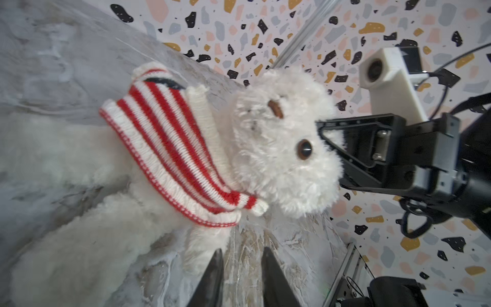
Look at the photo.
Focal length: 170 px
Would the NumPy slice img[:, :img.shape[1] // 2] include the part of the striped sweater at pixel (161, 119)?
Answer: yes
If a grasp were aimed at the exact centre of this view, on which side of the striped sweater at pixel (161, 119) would the gripper close, left or right?
Answer: right
